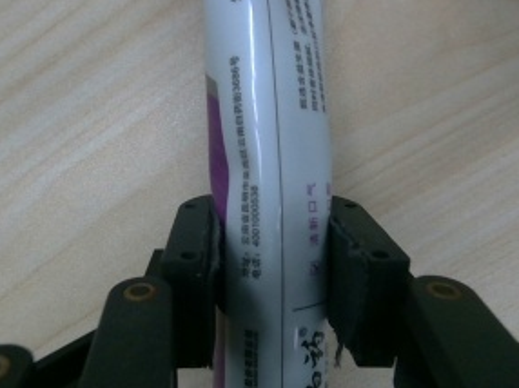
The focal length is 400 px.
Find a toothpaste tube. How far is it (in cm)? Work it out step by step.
Location: (265, 102)
Opposite edges: (215, 200), (330, 197)
Size in the image = sqrt((330 - 215)^2 + (200 - 197)^2) = 115 px
Real size: about 2.4 cm
Depth = focal length * real size / size in the image = 400 * 2.4 / 115 = 8.3 cm
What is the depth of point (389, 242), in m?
0.07
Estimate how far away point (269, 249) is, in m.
0.08
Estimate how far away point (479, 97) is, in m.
0.11
